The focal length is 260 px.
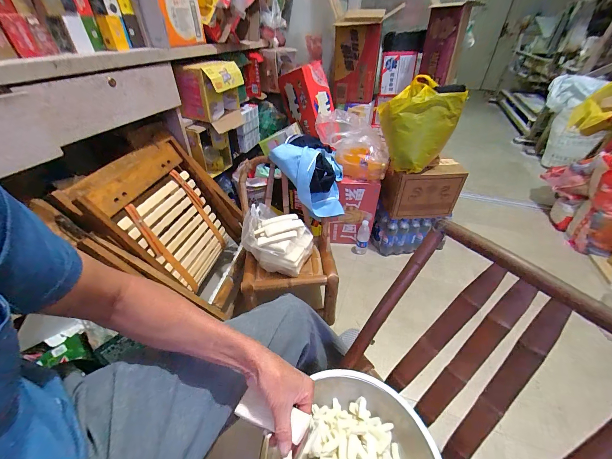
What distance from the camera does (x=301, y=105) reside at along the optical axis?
1.461 m

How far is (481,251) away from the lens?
49.5 centimetres

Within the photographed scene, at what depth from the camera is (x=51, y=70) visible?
0.674m

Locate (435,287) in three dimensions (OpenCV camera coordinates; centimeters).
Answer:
(65.7, 29.4, 130.5)

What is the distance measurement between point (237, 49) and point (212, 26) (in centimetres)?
20.5

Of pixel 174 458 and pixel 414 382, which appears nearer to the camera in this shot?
pixel 174 458

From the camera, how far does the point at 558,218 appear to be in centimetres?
156.1

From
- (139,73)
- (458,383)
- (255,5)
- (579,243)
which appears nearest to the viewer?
(458,383)

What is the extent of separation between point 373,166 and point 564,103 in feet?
6.510

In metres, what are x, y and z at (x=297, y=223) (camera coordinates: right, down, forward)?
(-0.032, -0.024, 0.979)

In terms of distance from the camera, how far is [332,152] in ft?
4.456

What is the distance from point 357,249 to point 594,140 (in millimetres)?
2017

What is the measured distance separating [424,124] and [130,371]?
1.204 meters

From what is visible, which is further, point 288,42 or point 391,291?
point 288,42

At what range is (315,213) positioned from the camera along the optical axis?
1.032 m

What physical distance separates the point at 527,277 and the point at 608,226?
1411 millimetres

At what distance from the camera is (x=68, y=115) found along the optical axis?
2.282 ft

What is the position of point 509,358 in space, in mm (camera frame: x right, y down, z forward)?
(367, 233, 464)

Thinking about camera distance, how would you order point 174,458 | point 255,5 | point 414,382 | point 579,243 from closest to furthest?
point 174,458
point 414,382
point 255,5
point 579,243

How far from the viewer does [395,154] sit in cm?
114.7

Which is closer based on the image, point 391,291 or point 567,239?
point 391,291

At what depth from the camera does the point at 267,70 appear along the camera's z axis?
1552 millimetres

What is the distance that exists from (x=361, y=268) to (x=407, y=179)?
504mm
